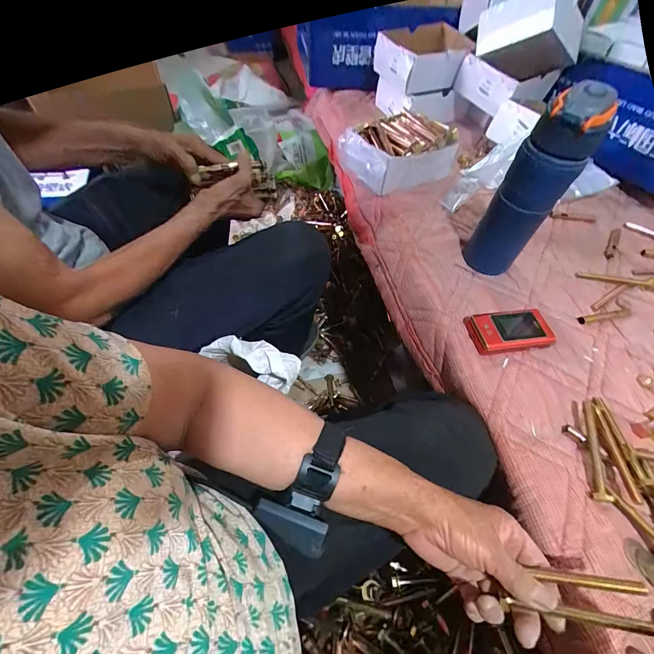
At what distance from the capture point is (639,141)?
651 millimetres

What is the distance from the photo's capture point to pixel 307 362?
93.9cm

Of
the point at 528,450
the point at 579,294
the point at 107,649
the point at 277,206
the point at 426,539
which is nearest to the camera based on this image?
the point at 107,649

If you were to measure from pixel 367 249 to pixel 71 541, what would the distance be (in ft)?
1.75

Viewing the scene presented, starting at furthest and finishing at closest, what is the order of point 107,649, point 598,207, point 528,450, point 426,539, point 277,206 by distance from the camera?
1. point 277,206
2. point 598,207
3. point 528,450
4. point 426,539
5. point 107,649

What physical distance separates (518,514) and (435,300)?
27.5 cm

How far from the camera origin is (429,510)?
292mm

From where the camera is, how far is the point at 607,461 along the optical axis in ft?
1.19

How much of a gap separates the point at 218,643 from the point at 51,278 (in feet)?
1.14

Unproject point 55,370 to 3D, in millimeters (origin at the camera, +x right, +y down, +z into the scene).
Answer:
(-164, 26, 201)

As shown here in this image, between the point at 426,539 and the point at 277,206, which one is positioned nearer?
the point at 426,539

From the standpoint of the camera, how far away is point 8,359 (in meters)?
0.18

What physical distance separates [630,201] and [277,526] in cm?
89.6

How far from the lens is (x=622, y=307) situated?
19.77 inches

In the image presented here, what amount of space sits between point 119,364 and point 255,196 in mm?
403

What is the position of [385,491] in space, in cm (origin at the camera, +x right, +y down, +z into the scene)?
(5.2, 14.8, 29.9)

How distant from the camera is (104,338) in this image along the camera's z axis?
25.0 cm

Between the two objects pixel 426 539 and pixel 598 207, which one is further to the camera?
pixel 598 207

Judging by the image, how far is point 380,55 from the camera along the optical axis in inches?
30.96

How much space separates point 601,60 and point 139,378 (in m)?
1.01

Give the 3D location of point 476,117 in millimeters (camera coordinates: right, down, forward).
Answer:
(352, -493, 784)

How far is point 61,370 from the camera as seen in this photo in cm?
20.4

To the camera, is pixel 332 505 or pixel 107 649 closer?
pixel 107 649
